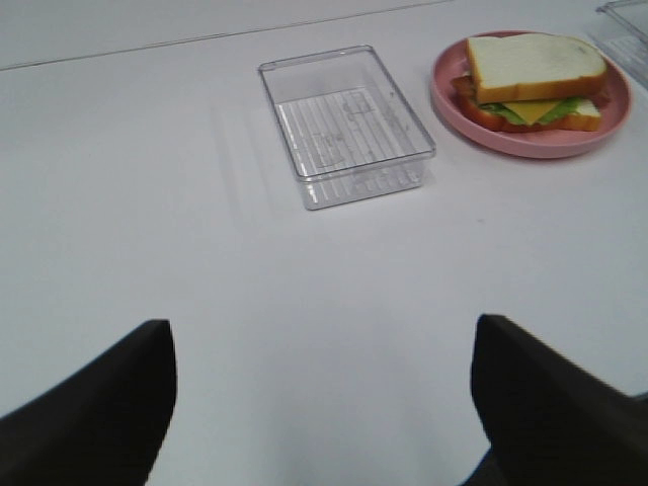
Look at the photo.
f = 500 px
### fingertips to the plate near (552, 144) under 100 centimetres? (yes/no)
yes

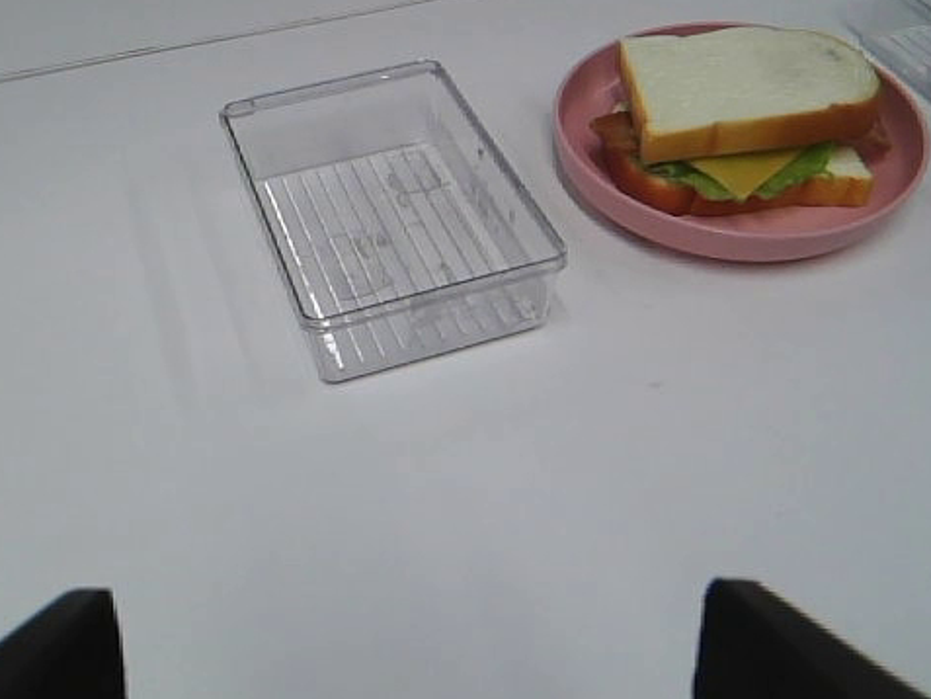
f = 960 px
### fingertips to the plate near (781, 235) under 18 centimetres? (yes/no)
no

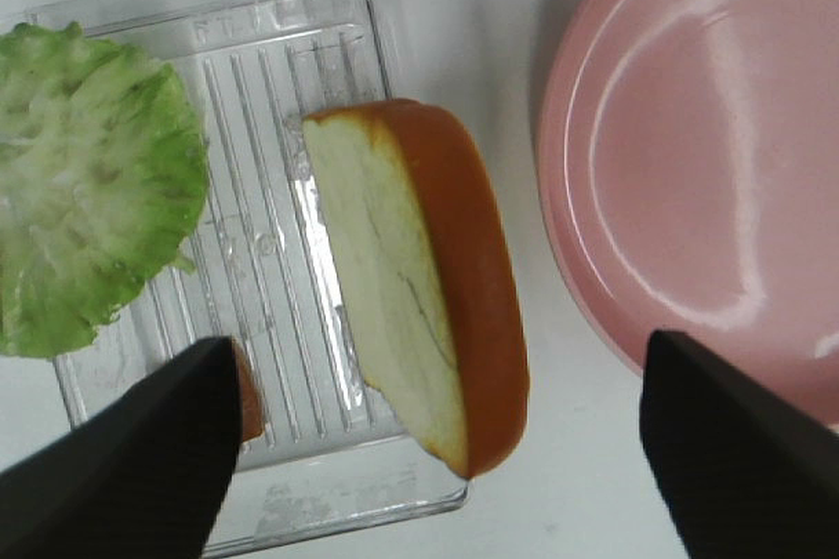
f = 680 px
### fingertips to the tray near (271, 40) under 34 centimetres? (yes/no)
yes

